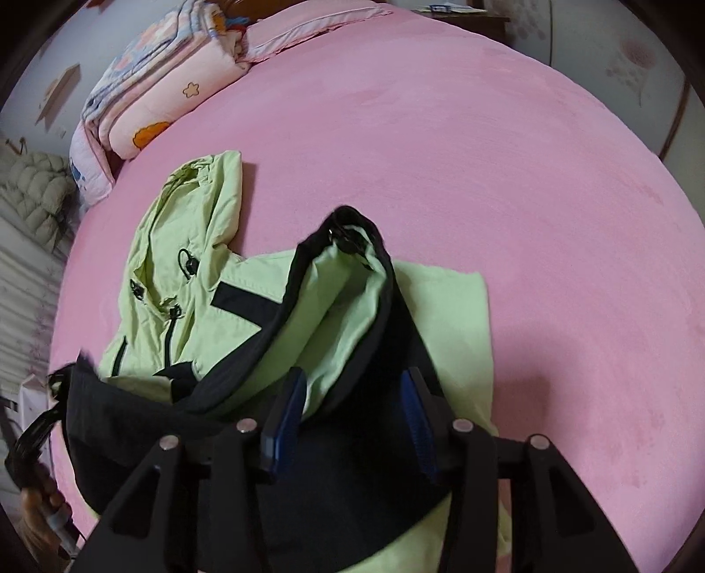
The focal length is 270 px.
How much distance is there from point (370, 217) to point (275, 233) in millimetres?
102

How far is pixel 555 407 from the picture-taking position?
0.14 meters

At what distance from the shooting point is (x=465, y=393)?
0.503 feet

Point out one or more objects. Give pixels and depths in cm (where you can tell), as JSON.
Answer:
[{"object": "grey padded coat", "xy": [35, 194]}, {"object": "wooden bedside table", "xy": [481, 25]}, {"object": "pink bed", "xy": [484, 154], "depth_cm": 23.2}, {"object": "pillow", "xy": [167, 88]}]

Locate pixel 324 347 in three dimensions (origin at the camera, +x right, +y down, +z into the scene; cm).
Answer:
(-1.7, 2.9, 16.7)

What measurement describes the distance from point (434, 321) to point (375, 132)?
25.5 centimetres

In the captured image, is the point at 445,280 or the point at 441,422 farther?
the point at 445,280

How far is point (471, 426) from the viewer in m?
0.07

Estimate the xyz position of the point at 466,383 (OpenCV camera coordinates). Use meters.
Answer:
(0.074, 0.053, 0.155)

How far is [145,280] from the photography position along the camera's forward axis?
0.28 metres

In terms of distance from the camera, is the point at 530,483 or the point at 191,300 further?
the point at 191,300

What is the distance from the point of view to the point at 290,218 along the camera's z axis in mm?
272

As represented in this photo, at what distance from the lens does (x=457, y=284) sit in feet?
0.61

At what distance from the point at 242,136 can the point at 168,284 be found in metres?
0.32

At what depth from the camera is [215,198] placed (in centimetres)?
28.4

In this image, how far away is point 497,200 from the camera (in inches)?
8.23

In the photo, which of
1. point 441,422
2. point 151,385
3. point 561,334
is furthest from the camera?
point 151,385

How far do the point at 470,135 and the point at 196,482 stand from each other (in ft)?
1.20
